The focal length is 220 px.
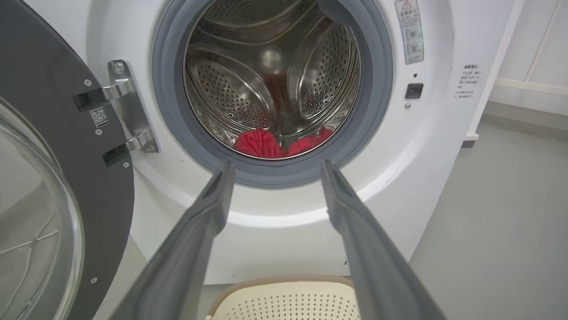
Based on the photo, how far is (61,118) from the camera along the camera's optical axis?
0.726 ft

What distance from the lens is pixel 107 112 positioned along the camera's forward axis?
0.265 meters

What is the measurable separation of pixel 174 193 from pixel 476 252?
2.644 feet

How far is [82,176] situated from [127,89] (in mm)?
125

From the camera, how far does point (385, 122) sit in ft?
1.143

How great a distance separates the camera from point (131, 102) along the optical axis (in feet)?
1.013

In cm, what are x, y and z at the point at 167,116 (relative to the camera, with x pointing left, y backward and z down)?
(17.3, -32.7, -5.7)

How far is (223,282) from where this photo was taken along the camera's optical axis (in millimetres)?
535

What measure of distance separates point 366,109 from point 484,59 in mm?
165

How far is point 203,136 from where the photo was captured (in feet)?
1.303

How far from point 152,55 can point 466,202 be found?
1.011 m

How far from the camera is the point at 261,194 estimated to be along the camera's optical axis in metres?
0.416

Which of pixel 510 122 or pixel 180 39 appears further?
pixel 510 122

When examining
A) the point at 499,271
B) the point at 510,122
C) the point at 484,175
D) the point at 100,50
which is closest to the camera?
the point at 100,50

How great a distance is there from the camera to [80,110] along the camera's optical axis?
0.238 m

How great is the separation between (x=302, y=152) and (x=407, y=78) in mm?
253

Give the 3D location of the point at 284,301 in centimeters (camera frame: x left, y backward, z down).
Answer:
(-0.5, -44.4, 30.3)

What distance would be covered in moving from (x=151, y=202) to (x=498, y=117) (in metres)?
1.782

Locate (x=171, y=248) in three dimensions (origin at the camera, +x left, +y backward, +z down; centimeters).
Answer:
(3.4, -6.7, 2.9)

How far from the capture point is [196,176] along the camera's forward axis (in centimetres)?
38.7

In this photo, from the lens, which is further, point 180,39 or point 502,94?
point 502,94

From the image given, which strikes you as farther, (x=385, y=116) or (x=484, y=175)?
(x=484, y=175)

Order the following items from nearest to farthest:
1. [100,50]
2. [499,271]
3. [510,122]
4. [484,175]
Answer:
[100,50], [499,271], [484,175], [510,122]
